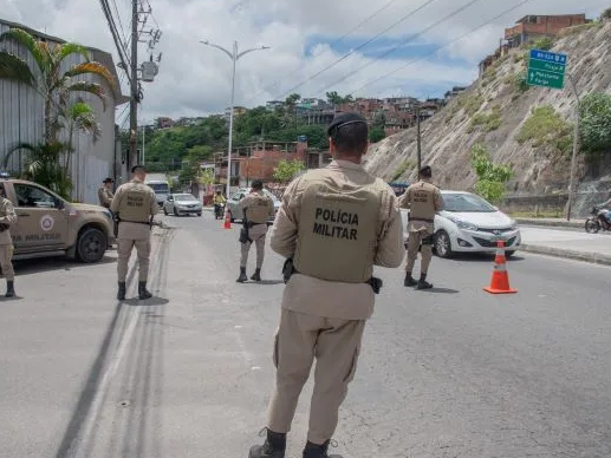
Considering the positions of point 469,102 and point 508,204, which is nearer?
point 508,204

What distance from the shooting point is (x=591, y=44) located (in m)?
49.7

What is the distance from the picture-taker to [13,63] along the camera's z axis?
16.0 metres

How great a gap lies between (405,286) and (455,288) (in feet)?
2.47

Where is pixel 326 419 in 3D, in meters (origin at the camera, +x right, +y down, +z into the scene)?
(0.11, 1.01, 3.31)

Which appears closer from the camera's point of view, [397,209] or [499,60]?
[397,209]

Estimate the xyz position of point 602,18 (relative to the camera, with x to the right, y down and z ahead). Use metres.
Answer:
(24.66, -17.53, 52.94)

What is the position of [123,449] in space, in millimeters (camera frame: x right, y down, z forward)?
(-1093, 1324, 3727)

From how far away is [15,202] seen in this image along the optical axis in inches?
424

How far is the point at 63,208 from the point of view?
1151 cm

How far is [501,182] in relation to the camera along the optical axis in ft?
127

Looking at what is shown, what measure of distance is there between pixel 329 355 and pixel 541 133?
43.5 meters

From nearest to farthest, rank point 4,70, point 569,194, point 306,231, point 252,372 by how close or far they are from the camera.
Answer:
point 306,231 < point 252,372 < point 4,70 < point 569,194

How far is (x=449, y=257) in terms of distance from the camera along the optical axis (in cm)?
1364

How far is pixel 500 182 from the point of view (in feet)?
124

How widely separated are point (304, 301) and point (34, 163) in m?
15.1

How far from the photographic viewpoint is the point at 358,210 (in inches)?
128

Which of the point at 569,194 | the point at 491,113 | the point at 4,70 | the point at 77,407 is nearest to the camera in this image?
the point at 77,407

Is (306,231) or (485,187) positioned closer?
(306,231)

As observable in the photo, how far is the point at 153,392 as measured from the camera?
4.74 m

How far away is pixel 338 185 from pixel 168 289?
6732 millimetres

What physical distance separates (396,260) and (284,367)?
84 cm

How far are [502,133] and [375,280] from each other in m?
49.8
